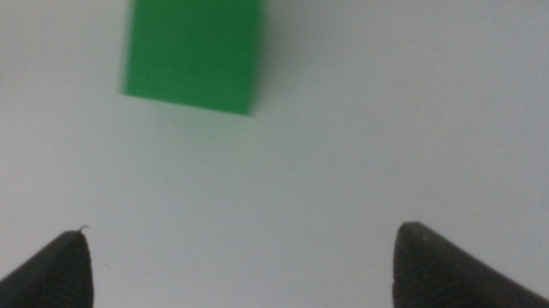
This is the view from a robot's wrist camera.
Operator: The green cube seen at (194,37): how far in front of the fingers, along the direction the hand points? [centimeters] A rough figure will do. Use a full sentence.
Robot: Depth-wise, along the approach, the green cube seen at (194,37) lies in front of the fingers by 9 centimeters.
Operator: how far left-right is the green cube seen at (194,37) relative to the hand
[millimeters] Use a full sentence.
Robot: I need to move sideways to line up with the green cube seen at (194,37), and the move is 16 millimeters left.
